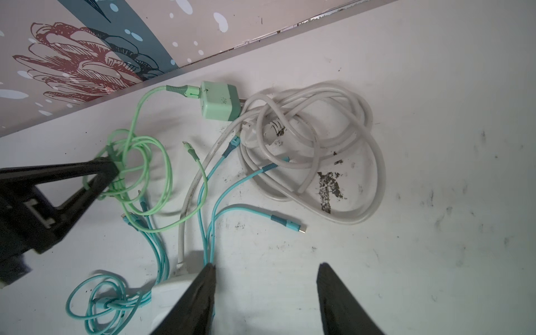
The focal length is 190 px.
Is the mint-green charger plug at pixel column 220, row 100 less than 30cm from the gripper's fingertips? yes
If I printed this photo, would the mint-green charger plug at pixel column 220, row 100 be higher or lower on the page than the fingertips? higher
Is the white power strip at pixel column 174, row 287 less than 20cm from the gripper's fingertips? yes
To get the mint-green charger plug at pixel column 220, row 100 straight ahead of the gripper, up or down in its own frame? up
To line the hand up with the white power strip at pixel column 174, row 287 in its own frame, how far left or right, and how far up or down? 9.2cm to the left / 10.1cm down
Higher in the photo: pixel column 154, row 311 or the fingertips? the fingertips
